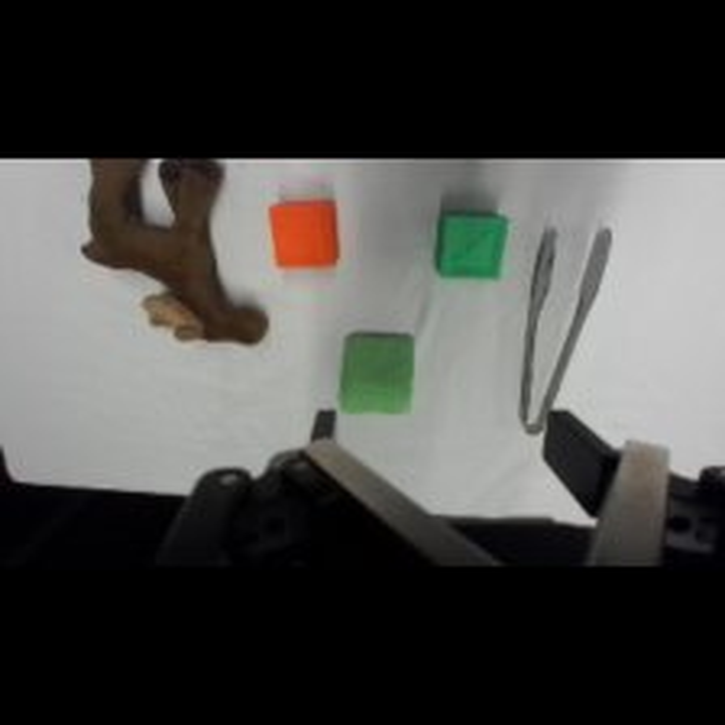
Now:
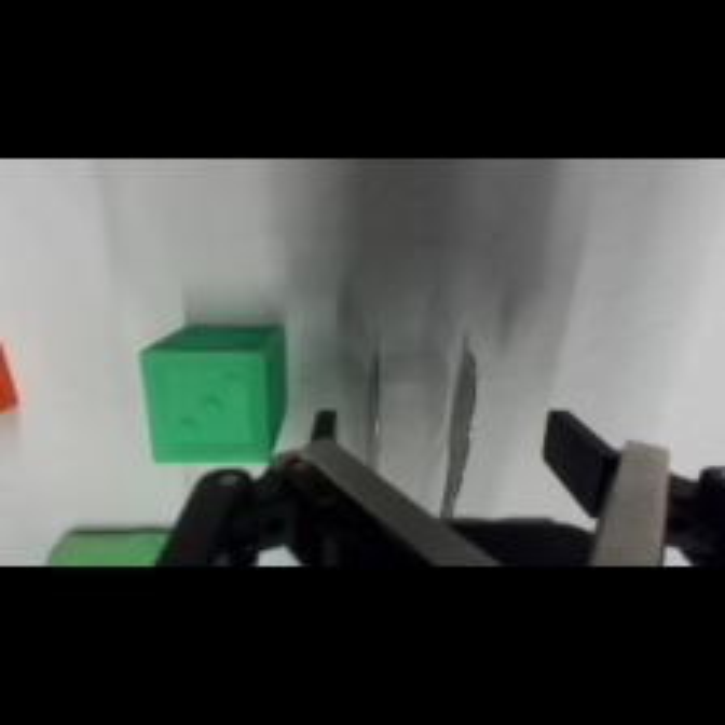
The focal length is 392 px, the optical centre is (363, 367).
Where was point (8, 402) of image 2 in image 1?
[338, 255]
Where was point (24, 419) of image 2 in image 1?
[340, 266]
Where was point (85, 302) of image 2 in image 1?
[387, 197]
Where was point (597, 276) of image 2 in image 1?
[688, 183]
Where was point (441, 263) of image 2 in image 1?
[593, 175]
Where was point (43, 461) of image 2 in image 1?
[345, 292]
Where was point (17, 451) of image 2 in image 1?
[333, 285]
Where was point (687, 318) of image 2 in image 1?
out of view
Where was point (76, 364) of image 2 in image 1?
[375, 234]
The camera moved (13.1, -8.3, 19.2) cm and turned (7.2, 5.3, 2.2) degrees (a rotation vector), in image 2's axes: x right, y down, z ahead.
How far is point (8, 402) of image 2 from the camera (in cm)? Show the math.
In image 1: (338, 255)
Lens distortion: small
With the camera's turn undone = (338, 255) rotated by (-7.2, -5.3, -2.2) degrees = (299, 308)
Parallax in x = 299 - 8 = 291 px
Pixels from centre = 299 - 363 = -64 px
Depth = (focal length × move right - pixels from centre × move ahead) / parallax = (392 × 13.1 - (-64) × 19.2) / 291 = (5135.2 - (-1228.8)) / 291 = 6364 / 291 = 21.9 cm
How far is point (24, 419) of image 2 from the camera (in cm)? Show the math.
In image 1: (340, 266)
Lens distortion: small
With the camera's turn undone = (340, 266) rotated by (-7.2, -5.3, -2.2) degrees = (301, 318)
Parallax in x = 301 - 24 = 277 px
Pixels from centre = 301 - 363 = -62 px
Depth = (focal length × move right - pixels from centre × move ahead) / parallax = (392 × 13.1 - (-62) × 19.2) / 277 = (5135.2 - (-1190.4)) / 277 = 6325.6 / 277 = 22.8 cm
